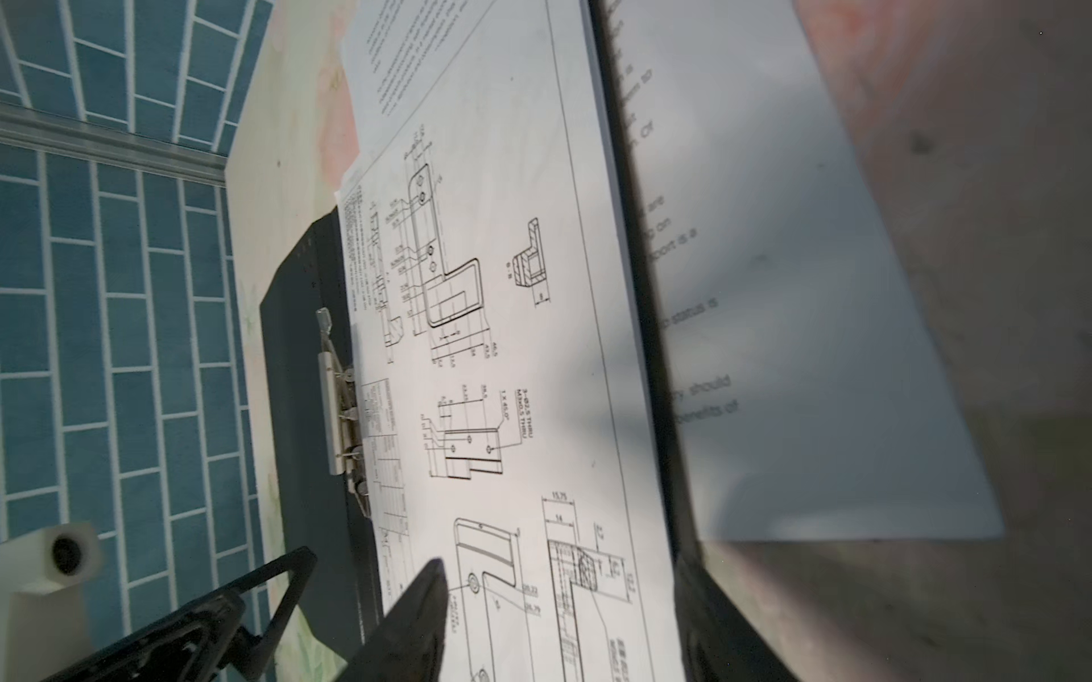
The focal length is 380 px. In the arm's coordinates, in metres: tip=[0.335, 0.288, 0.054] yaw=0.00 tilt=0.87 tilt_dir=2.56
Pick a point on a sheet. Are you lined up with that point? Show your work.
Sheet: at (509, 462)
Where the gripper would land if lowered straight down: (629, 525)
Gap right in the image ≈ -0.055 m
Gap up in the image ≈ 0.007 m
Image right, in the arm's axes = (cos(yaw), sin(yaw)) = (cos(0.00), sin(0.00)) = (1.000, 0.000)
Image up, in the arm's axes = (-sin(yaw), cos(yaw)) = (0.000, 1.000)
Move = gap right × image right + gap up × image up = -0.055 × (1.000, 0.000) + 0.007 × (0.000, 1.000) = (-0.055, 0.007) m
New position = tip + move = (0.335, 0.288) + (-0.055, 0.007) = (0.280, 0.295) m
Length of the move = √((-0.055)² + 0.007²) = 0.055 m
Lined up (within 0.02 m)? 0.055 ≥ 0.02, so no
